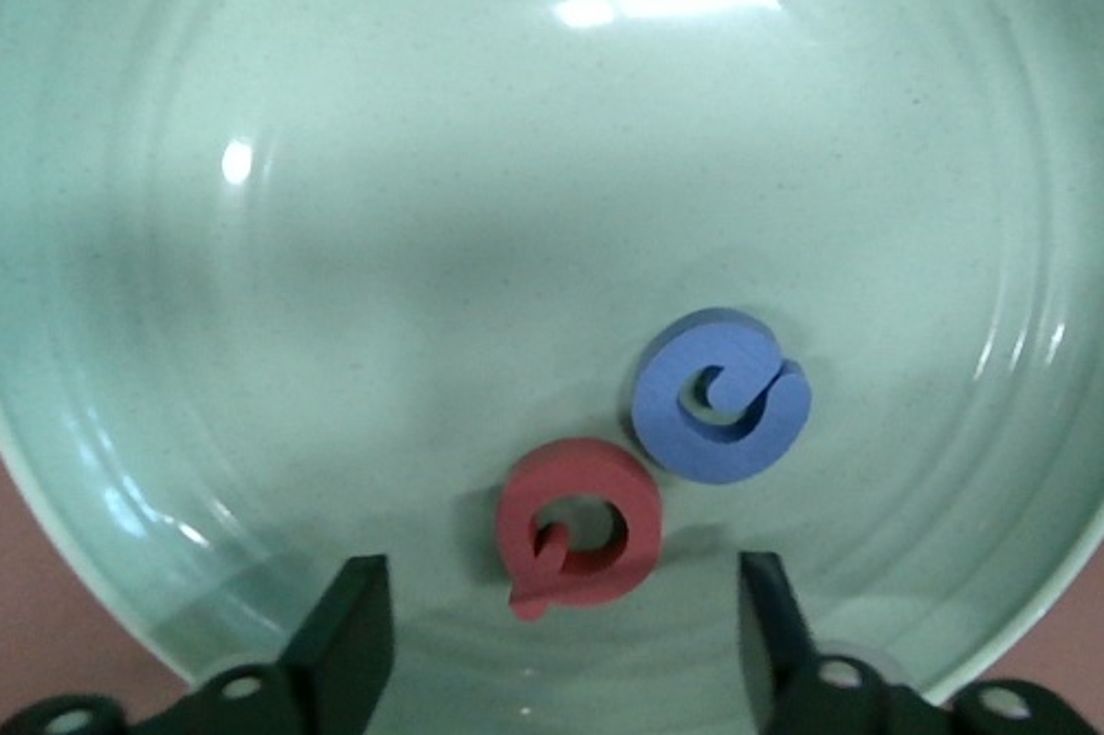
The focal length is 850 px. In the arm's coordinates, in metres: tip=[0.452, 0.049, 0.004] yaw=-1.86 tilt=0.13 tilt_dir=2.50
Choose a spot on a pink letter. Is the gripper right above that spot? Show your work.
Pink letter: at (581, 529)
Going straight down, the gripper lands at: (562, 587)
Error right in the picture ≈ 0.004 m
Error up in the picture ≈ 0.008 m
Picture right, in the arm's axes = (cos(yaw), sin(yaw)) = (cos(-1.86), sin(-1.86)) = (-0.285, -0.958)
Picture up, in the arm's axes = (-sin(yaw), cos(yaw)) = (0.958, -0.285)
Move = error right × picture right + error up × picture up = 0.004 × (-0.285, -0.958) + 0.008 × (0.958, -0.285) = (0.007, -0.006) m
Target = tip + move = (0.452, 0.049) + (0.007, -0.006) = (0.459, 0.043) m
Length of the move = √(0.007² + (-0.006)²) = 0.009 m
Lined up (within 0.02 m)? 0.009 < 0.02, so yes
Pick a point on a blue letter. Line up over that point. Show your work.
Blue letter: at (720, 395)
Going straight down, the gripper lands at: (562, 587)
Error right in the picture ≈ 0.030 m
Error up in the picture ≈ 0.039 m
Picture right, in the arm's axes = (cos(yaw), sin(yaw)) = (cos(-1.86), sin(-1.86)) = (-0.285, -0.958)
Picture up, in the arm's axes = (-sin(yaw), cos(yaw)) = (0.958, -0.285)
Move = error right × picture right + error up × picture up = 0.030 × (-0.285, -0.958) + 0.039 × (0.958, -0.285) = (0.029, -0.040) m
Target = tip + move = (0.452, 0.049) + (0.029, -0.040) = (0.481, 0.009) m
Length of the move = √(0.029² + (-0.040)²) = 0.049 m
Lined up to begin with (within 0.02 m)? 0.049 ≥ 0.02, so no
